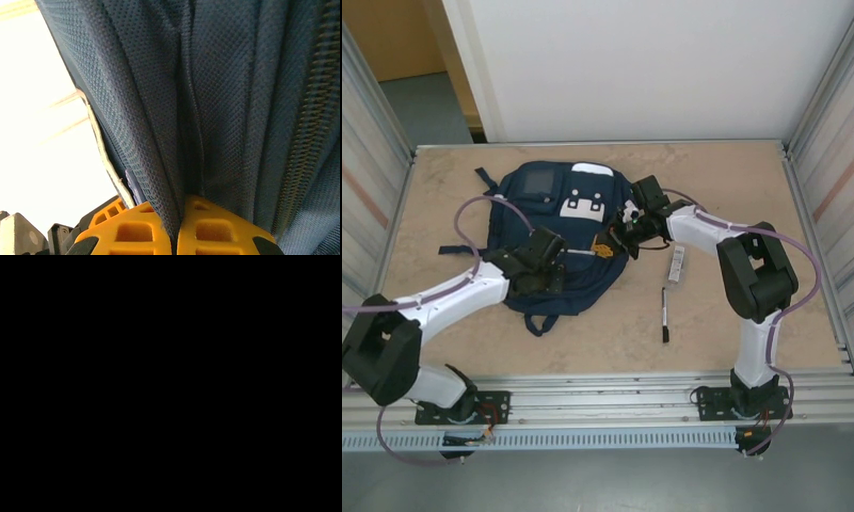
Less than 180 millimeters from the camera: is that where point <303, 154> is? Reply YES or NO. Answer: YES.
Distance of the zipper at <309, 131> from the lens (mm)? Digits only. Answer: 69
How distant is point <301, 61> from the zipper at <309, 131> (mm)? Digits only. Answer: 23
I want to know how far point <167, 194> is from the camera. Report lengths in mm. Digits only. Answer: 67
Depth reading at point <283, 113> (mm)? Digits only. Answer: 67
